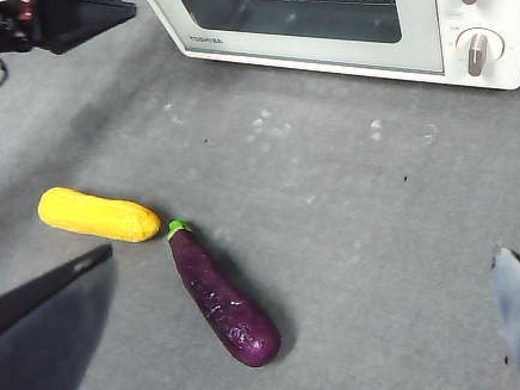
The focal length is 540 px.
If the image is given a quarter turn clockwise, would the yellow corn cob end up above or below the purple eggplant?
Above

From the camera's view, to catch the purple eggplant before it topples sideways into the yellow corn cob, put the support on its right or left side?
Left

